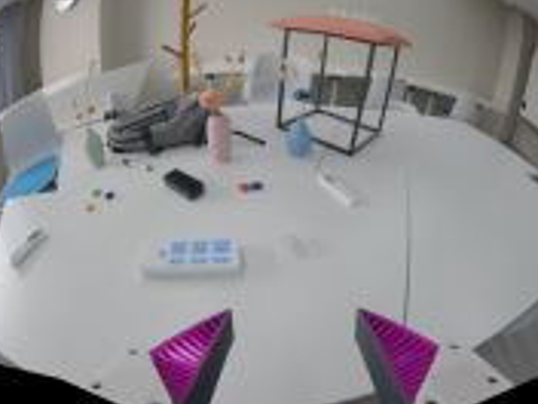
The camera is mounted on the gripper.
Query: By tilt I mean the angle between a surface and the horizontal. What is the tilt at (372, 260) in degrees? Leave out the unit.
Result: 0
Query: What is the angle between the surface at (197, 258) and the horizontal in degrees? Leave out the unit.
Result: 2
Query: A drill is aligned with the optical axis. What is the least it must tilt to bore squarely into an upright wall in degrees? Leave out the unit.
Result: 38
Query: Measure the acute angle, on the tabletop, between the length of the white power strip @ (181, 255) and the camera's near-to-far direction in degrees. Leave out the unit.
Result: 84
